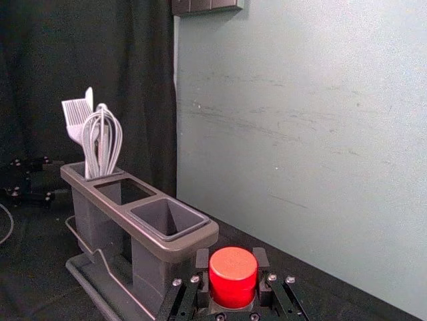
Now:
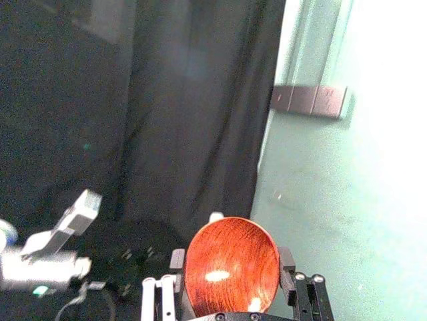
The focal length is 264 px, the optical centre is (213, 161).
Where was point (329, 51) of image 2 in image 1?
out of view
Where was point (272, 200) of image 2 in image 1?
[193, 111]
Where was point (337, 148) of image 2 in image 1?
[241, 42]
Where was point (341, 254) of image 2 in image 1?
[259, 144]
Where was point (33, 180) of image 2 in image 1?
out of view
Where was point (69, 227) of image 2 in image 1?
out of view
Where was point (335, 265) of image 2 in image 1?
[255, 155]
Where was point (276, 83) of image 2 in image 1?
out of view
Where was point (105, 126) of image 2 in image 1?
out of view
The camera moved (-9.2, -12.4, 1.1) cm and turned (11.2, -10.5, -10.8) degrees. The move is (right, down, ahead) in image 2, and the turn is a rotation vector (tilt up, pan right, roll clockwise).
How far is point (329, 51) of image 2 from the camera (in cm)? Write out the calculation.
Match in image 1: out of view, so can't triangulate
Depth ≈ 79.8 cm
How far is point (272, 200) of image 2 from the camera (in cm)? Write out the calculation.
Match in image 1: (193, 111)
Lens distortion: small
Corrected for the turn = (193, 111) rotated by (-11.2, 10.5, 10.8) degrees = (246, 165)
Disparity in y = 165 - 200 = -35 px
Pixels from centre = 165 - 161 = 4 px
Depth = (focal length · move down - pixels from centre · move ahead) / disparity = (264 · (-12.4) - 4 · 1.1) / (-35) = (-3273.6 - 4.4) / (-35) = -3278 / (-35) = 93.7 cm
